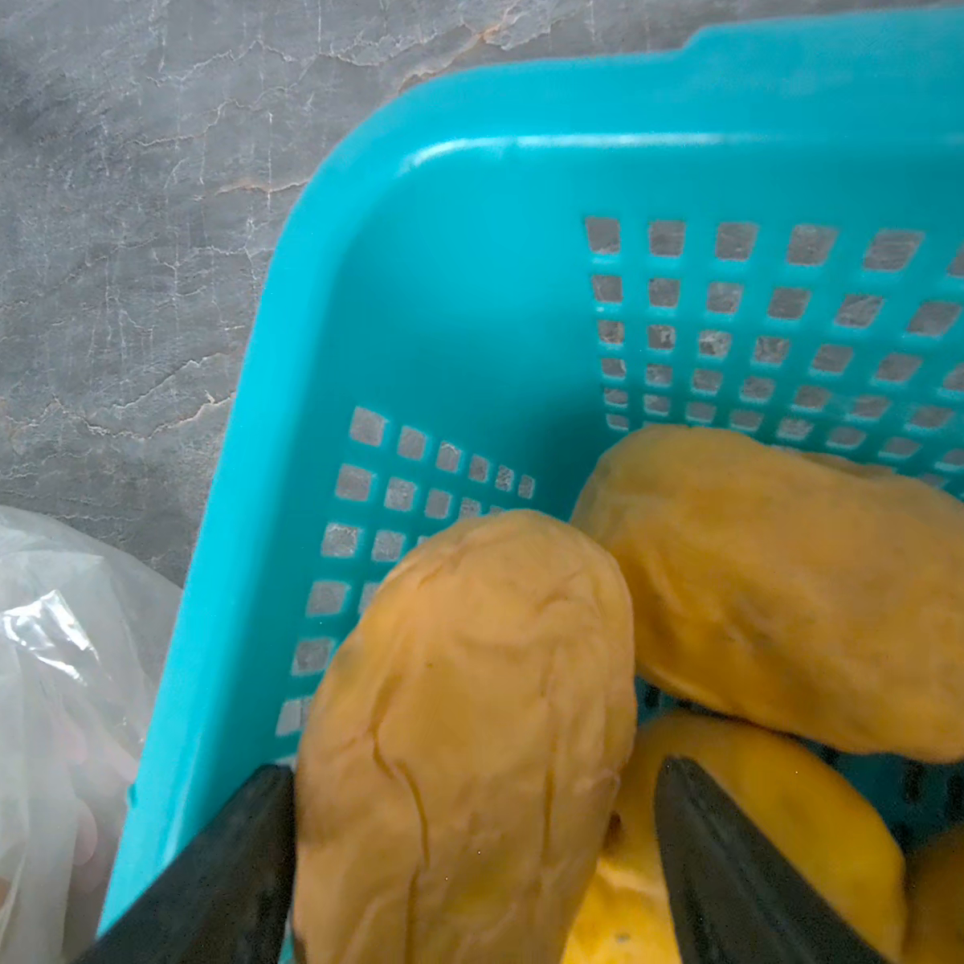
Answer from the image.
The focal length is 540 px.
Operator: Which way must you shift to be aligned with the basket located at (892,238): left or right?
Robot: right
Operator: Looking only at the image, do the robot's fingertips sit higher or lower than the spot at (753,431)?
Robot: lower
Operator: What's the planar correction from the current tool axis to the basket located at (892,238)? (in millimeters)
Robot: right 60, up 82
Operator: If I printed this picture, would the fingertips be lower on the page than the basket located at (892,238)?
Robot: yes
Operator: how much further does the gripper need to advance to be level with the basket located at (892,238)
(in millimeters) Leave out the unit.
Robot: 24
